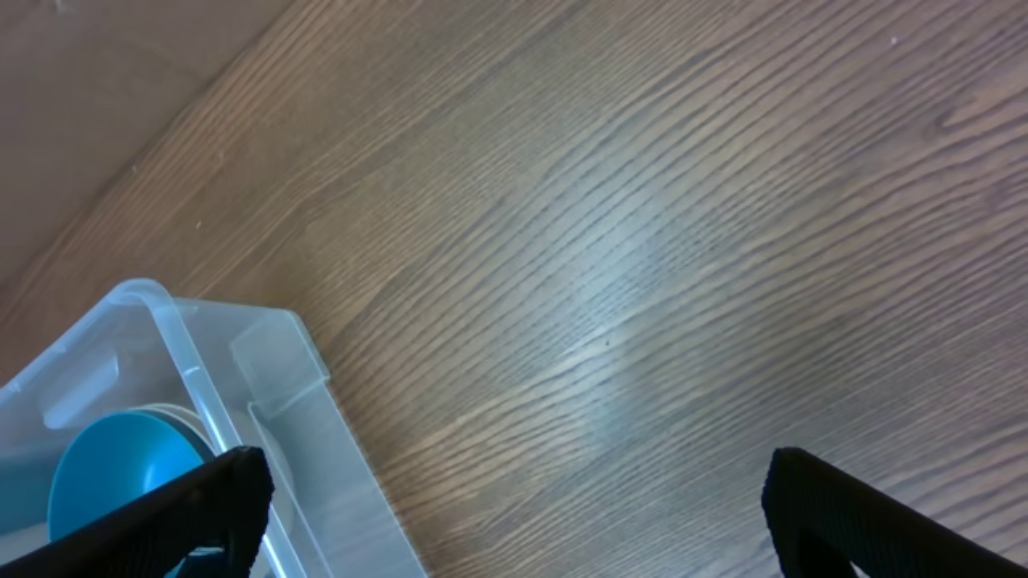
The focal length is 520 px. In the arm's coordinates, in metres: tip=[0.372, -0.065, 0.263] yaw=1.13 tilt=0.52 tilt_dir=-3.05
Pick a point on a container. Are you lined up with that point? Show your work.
Container: pixel (201, 352)
Where the gripper would land: (623, 344)
Offset right in the picture ≈ -0.237 m
Offset up in the picture ≈ -0.001 m
Picture right, in the arm's axes = (cos(yaw), sin(yaw)) = (cos(1.13), sin(1.13)) = (0.427, 0.904)
Picture up, in the arm's axes = (-sin(yaw), cos(yaw)) = (-0.904, 0.427)
Move = offset right · picture right + offset up · picture up = -0.237 · (0.427, 0.904) + (-0.001) · (-0.904, 0.427) = (-0.100, -0.215) m
Target = tip + move = (0.372, -0.065) + (-0.100, -0.215) = (0.272, -0.280) m
Length of the move = √((-0.100)² + (-0.215)²) = 0.237 m
Lined up (within 0.02 m)? 0.237 ≥ 0.02, so no
